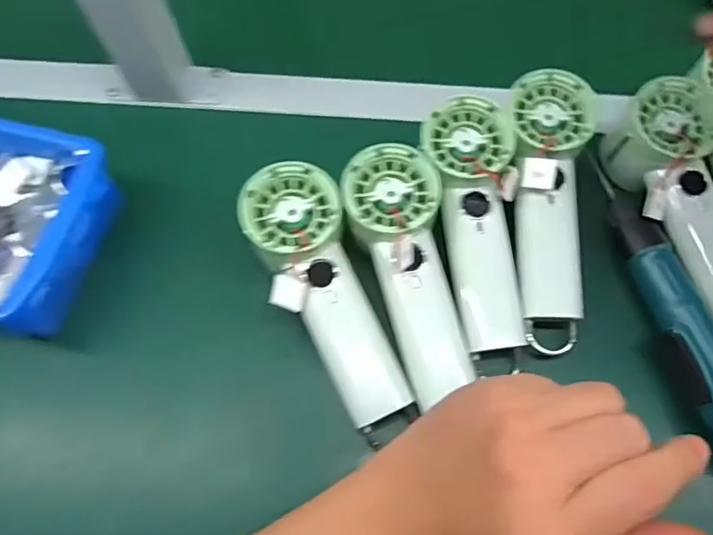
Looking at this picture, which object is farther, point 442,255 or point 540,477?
point 442,255

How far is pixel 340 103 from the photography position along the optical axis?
19.48 inches

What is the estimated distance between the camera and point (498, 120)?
385mm

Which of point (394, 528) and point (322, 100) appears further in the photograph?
point (322, 100)

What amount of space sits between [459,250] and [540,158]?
0.084 meters

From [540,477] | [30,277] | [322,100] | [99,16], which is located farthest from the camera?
[322,100]

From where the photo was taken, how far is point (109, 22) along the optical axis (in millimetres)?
413

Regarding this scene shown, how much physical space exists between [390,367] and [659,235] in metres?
0.210

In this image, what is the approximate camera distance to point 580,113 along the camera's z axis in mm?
392

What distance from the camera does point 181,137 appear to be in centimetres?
56.6

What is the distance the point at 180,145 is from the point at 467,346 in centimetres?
36.7

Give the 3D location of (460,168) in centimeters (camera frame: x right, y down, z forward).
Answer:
(7.3, -6.8, 38.2)

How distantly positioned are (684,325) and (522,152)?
0.157 metres

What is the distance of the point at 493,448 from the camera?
217 mm

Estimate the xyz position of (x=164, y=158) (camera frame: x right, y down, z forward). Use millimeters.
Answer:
(-187, -106, 567)

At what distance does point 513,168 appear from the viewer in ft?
1.225

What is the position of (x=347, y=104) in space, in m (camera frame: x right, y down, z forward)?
(-0.006, -0.142, 0.495)

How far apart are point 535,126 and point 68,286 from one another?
0.342 meters

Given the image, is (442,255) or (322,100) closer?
(442,255)

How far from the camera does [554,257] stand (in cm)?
36.9

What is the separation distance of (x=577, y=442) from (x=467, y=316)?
0.160 metres

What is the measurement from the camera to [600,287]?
15.86 inches

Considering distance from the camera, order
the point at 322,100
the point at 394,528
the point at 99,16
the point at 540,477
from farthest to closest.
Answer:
the point at 322,100 > the point at 99,16 > the point at 394,528 > the point at 540,477
